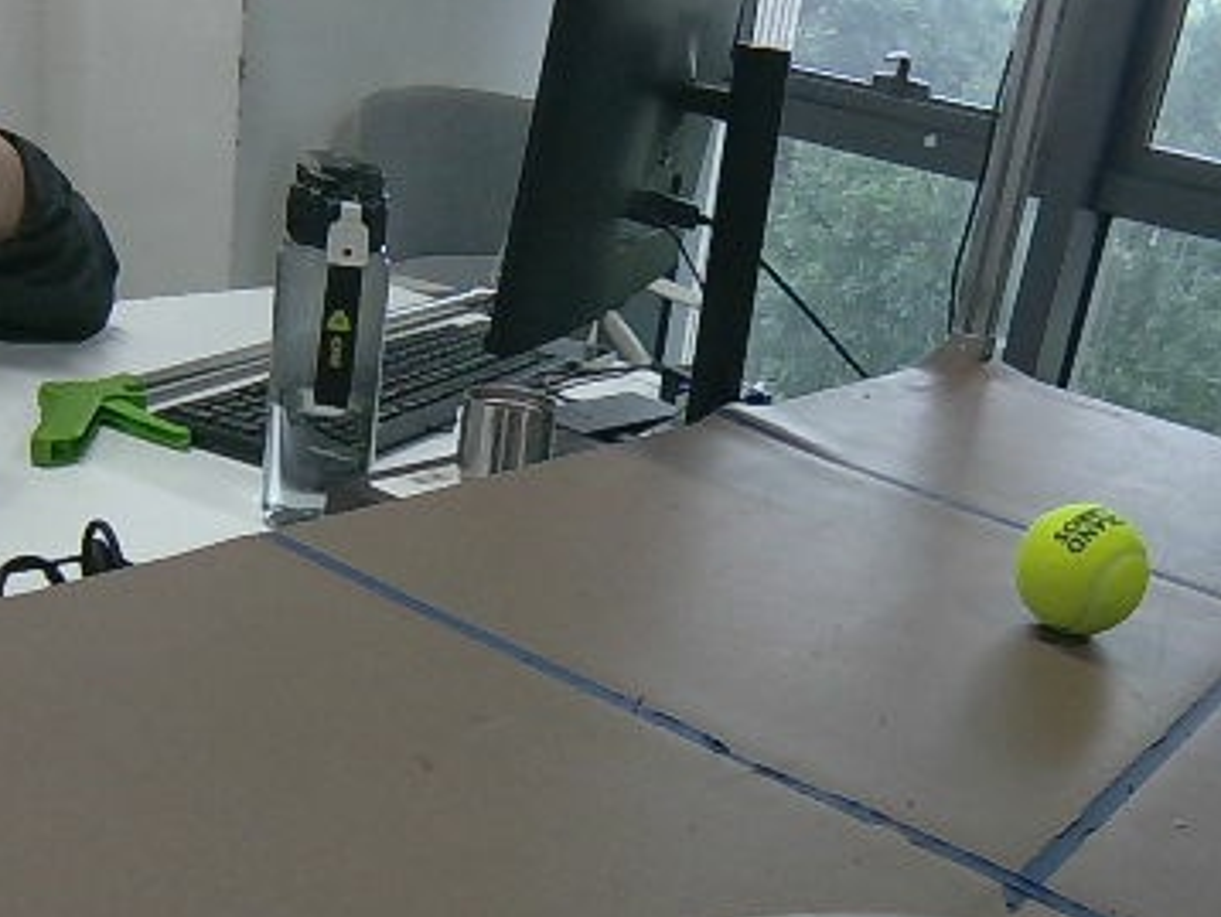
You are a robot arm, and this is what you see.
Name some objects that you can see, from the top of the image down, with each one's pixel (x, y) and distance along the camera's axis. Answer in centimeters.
clear water bottle: [332, 267]; 95.8 cm
black keyboard: [428, 373]; 136.0 cm
metal cup: [503, 427]; 96.6 cm
yellow tennis ball: [1082, 567]; 78.5 cm

